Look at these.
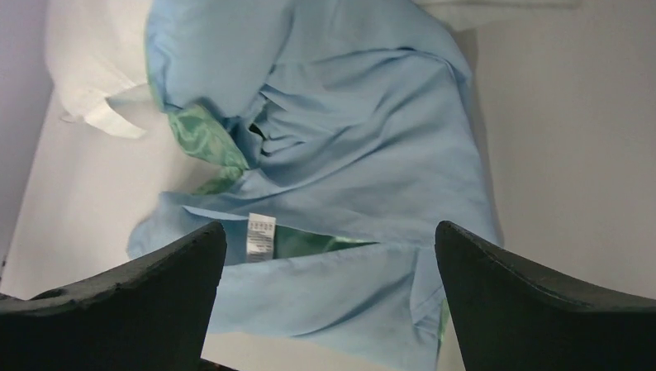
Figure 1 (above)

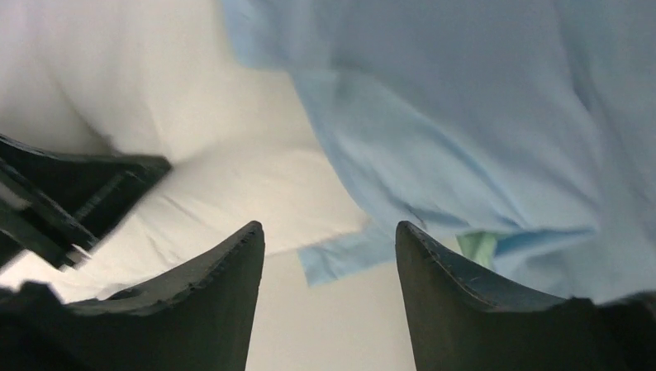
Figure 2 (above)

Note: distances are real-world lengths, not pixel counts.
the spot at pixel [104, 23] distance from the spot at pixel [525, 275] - 0.419 m
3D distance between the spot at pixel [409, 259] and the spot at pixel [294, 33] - 0.164 m
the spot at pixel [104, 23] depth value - 0.243 m
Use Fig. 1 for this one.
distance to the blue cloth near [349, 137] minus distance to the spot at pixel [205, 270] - 0.292 m
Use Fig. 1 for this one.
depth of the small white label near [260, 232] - 0.398 m
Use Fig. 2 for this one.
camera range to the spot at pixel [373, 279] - 0.385 m
